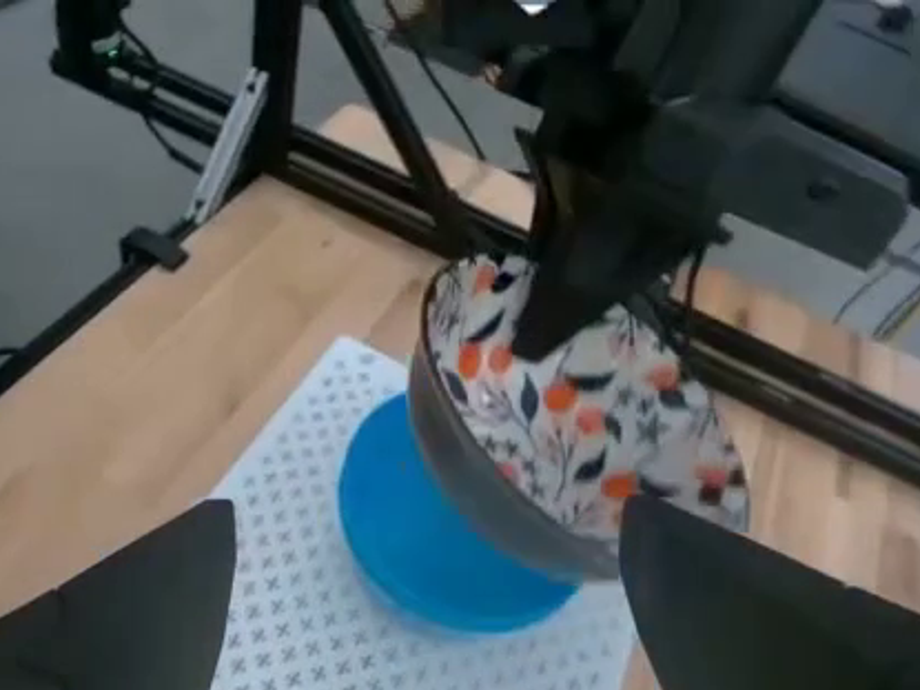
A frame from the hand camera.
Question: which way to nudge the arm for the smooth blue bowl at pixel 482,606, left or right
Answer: The answer is right.

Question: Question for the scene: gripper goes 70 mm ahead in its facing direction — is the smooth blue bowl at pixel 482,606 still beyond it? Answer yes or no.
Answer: Yes.

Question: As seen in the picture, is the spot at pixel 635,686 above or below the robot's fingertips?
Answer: The spot at pixel 635,686 appears below the robot's fingertips in the picture.

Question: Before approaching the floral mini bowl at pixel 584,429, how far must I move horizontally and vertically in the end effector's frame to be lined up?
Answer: Shift 73 mm to the right and 49 mm down.

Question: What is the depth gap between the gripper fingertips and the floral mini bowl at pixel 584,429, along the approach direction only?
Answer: Around 157 mm forward.

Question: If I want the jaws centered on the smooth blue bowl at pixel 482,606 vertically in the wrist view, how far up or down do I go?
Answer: That's 128 mm down, gripper frame.

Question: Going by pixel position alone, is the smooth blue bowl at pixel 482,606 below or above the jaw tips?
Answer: In the image, the smooth blue bowl at pixel 482,606 is below the jaw tips.

